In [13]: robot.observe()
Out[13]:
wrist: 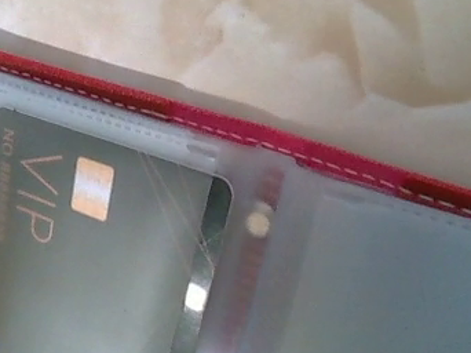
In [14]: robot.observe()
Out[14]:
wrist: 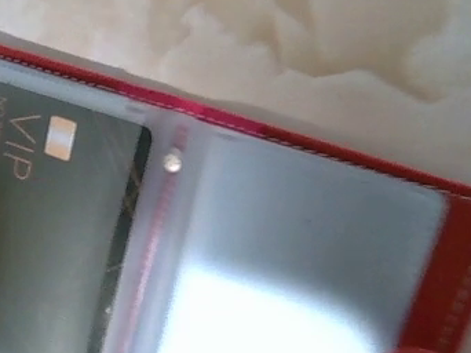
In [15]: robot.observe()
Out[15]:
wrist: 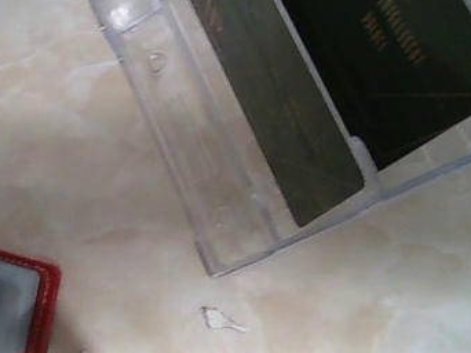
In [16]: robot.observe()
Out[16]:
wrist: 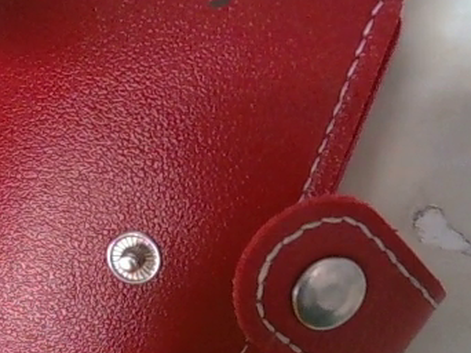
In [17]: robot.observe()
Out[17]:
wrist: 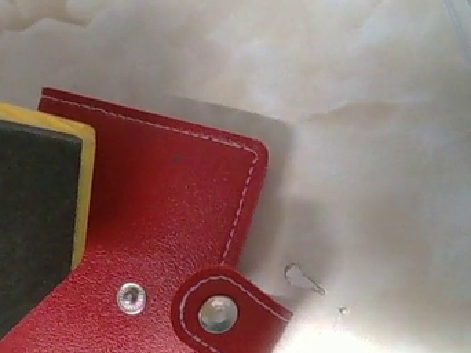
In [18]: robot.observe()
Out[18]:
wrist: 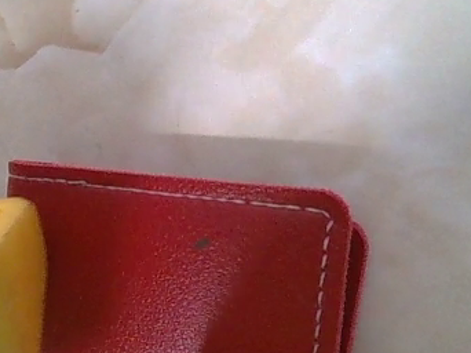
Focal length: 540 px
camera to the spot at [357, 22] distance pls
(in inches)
Its depth is about 3.7 inches.
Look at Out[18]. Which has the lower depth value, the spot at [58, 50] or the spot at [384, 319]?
It looks like the spot at [384, 319] is nearer.
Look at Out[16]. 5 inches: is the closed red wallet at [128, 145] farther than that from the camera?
nope
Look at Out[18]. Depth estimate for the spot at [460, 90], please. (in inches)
I'd say 3.5 inches.
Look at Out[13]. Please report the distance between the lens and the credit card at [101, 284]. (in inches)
Maybe 4.5 inches.
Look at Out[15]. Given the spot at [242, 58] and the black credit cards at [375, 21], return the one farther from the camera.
It's the spot at [242, 58].
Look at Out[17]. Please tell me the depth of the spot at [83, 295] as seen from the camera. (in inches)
Roughly 6.1 inches.
